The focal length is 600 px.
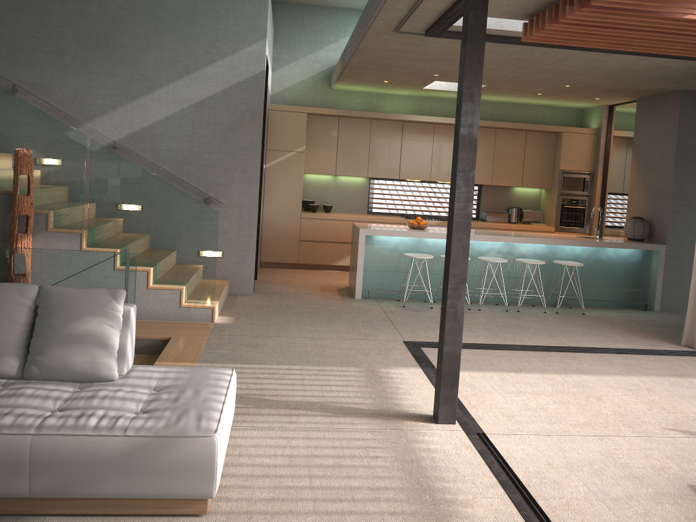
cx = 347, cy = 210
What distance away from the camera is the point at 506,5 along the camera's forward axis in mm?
4612

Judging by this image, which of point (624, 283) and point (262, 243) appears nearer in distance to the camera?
point (624, 283)

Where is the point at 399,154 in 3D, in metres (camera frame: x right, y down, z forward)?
(0.85, -0.92, 9.83)

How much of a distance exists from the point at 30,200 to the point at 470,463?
4.54 metres

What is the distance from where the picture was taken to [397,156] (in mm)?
9826

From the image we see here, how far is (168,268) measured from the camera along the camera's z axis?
6034mm

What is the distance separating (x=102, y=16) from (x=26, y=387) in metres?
5.28

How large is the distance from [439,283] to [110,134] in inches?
174

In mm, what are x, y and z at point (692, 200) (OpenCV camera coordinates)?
(4587, -130, 7987)

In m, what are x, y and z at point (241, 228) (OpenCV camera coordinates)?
(-1.31, 0.21, 7.40)

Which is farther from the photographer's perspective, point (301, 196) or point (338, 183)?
point (338, 183)

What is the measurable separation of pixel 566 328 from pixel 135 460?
17.6 ft

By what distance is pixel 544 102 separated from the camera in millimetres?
9911

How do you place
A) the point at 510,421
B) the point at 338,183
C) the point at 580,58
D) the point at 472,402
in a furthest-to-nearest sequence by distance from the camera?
1. the point at 338,183
2. the point at 580,58
3. the point at 472,402
4. the point at 510,421

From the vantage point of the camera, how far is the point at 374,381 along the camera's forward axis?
15.2ft

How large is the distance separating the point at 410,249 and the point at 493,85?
271 cm

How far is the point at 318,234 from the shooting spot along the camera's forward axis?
956 cm

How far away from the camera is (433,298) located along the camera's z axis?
7.88 meters

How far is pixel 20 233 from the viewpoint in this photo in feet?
18.5

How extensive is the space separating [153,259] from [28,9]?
11.4 ft

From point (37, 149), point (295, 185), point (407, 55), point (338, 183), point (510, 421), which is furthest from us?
point (338, 183)

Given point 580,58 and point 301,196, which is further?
point 301,196

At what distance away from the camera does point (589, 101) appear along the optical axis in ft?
31.1
